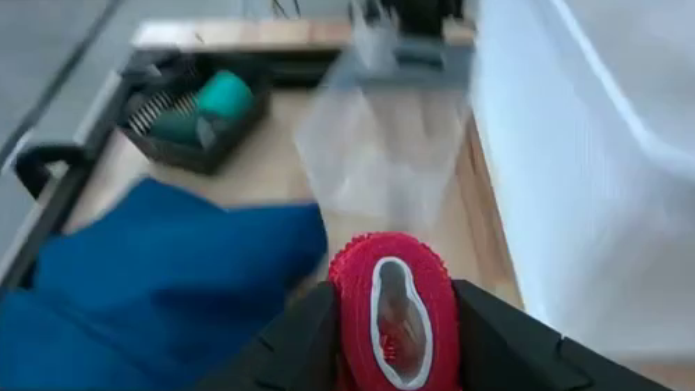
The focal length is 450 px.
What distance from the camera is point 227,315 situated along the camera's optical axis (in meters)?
0.31

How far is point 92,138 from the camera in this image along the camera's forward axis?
1.666ft

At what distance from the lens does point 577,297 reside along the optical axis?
26.5cm

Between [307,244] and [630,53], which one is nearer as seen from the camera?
[307,244]

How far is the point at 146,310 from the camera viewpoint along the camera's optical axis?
285 millimetres

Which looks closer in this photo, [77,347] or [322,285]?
[322,285]

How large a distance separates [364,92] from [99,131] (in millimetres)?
312

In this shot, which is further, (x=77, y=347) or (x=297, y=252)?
(x=297, y=252)

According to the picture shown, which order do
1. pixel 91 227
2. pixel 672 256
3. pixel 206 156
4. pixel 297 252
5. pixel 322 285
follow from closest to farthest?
pixel 322 285, pixel 672 256, pixel 297 252, pixel 91 227, pixel 206 156

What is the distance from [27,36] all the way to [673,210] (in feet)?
10.01

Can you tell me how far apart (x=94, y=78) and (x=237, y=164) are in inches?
80.89

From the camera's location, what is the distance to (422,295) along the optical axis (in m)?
0.10

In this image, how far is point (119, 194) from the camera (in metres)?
0.47

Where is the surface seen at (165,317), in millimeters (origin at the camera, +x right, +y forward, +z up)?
(-117, 286, -79)

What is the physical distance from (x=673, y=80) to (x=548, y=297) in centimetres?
35.8

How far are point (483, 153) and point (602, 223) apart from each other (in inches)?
10.56

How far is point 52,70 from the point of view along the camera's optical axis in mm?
2229

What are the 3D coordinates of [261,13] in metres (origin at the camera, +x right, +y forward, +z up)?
(-0.467, 2.491, 0.984)

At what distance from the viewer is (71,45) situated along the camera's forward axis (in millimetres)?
2379

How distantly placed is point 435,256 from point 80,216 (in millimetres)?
454

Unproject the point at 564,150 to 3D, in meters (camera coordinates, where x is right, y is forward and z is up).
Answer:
(0.128, 0.263, 0.026)

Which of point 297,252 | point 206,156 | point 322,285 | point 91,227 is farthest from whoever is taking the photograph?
point 206,156

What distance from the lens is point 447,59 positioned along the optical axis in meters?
0.54
